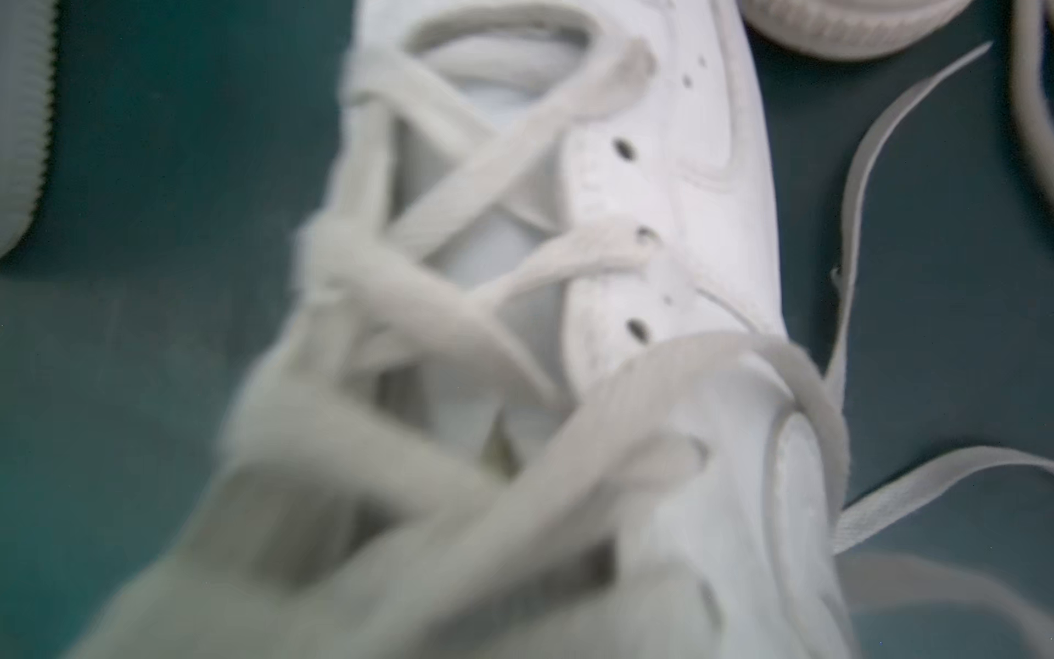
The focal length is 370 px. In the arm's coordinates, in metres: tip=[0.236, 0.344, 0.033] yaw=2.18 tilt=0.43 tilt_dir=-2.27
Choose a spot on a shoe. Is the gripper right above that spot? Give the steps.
Shoe: at (656, 171)
Spot straight below the gripper: (543, 487)
Error right in the picture ≈ 0.024 m
Error up in the picture ≈ 0.077 m
Picture right, in the arm's axes = (cos(yaw), sin(yaw)) = (cos(2.18), sin(2.18)) = (-0.572, 0.820)
Picture up, in the arm's axes = (-sin(yaw), cos(yaw)) = (-0.820, -0.572)
Move = error right × picture right + error up × picture up = 0.024 × (-0.572, 0.820) + 0.077 × (-0.820, -0.572) = (-0.077, -0.024) m
Target = tip + move = (0.236, 0.344) + (-0.077, -0.024) = (0.159, 0.320) m
Length of the move = √((-0.077)² + (-0.024)²) = 0.081 m
Lined up (within 0.02 m)? 0.081 ≥ 0.02, so no
